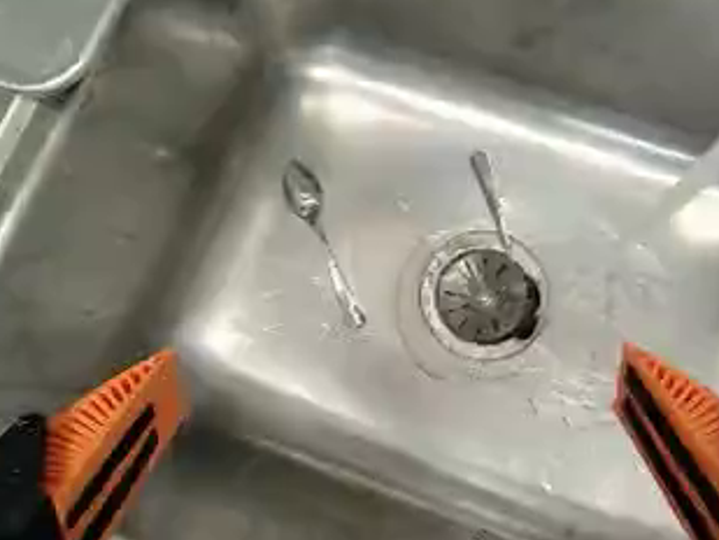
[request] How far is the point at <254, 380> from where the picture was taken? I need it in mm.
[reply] I'd say 483 mm.
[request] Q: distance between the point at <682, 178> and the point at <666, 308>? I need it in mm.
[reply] Close to 113 mm.
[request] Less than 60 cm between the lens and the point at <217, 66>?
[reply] yes
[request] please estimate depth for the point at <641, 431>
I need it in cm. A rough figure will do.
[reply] 16 cm, roughly.
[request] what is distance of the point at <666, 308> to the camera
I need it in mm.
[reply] The depth is 462 mm.
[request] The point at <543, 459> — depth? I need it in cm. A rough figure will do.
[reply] About 45 cm from the camera.
